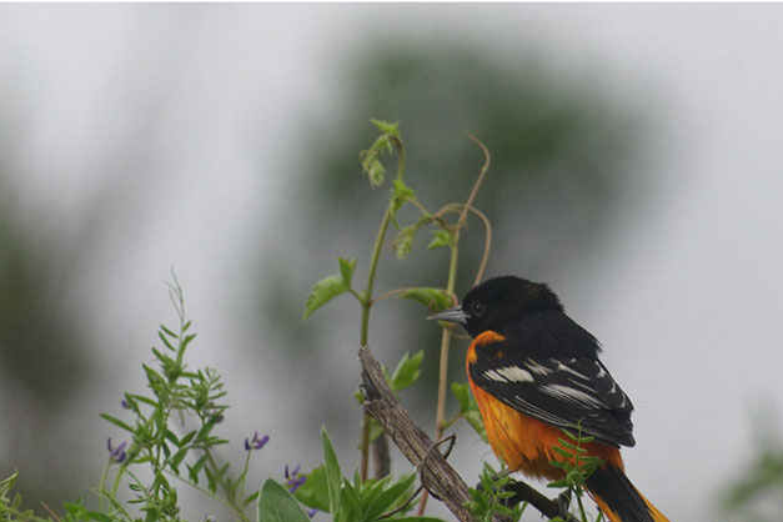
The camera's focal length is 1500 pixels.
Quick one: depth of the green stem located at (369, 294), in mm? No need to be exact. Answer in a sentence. The green stem located at (369, 294) appears at a camera distance of 687 millimeters.
